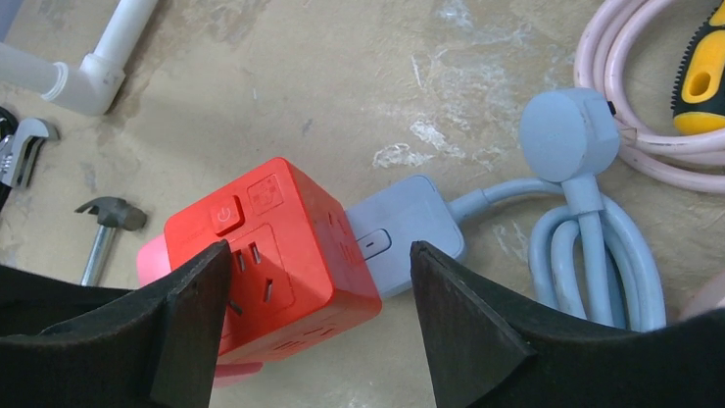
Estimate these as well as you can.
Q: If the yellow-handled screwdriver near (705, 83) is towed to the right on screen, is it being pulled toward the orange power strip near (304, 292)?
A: No.
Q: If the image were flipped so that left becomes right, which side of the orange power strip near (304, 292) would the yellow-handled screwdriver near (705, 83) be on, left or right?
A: Left.
